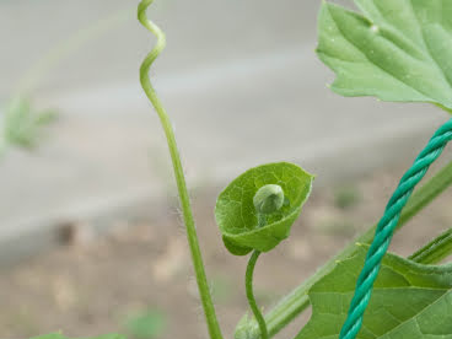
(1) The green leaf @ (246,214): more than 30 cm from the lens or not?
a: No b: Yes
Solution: a
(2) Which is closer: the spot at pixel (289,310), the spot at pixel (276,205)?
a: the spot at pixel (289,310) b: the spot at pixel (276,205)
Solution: b
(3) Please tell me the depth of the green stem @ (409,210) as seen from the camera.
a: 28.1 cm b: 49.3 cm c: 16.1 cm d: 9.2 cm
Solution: c
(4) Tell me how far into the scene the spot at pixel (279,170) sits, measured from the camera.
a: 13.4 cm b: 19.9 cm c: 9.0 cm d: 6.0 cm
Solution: a
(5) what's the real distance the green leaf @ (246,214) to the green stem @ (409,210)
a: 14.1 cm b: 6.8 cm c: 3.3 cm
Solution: c
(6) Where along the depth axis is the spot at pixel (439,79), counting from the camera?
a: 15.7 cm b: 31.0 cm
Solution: a
